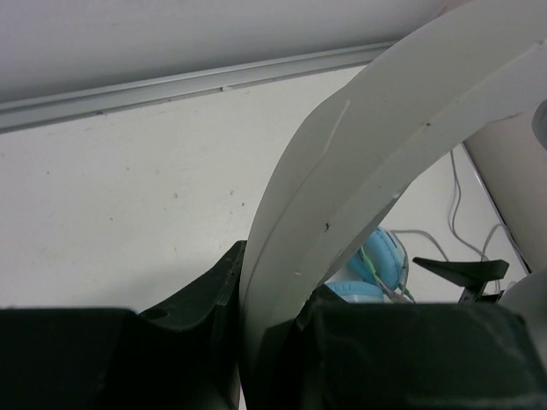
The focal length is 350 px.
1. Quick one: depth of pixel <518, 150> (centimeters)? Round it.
around 73 centimeters
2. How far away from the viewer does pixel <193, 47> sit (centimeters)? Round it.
around 60 centimeters
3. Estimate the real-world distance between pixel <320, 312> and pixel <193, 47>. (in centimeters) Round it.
around 64 centimeters
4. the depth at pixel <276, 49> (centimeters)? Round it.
around 69 centimeters
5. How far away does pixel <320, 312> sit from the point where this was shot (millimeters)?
around 36 millimeters
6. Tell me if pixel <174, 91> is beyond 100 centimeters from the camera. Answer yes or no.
no
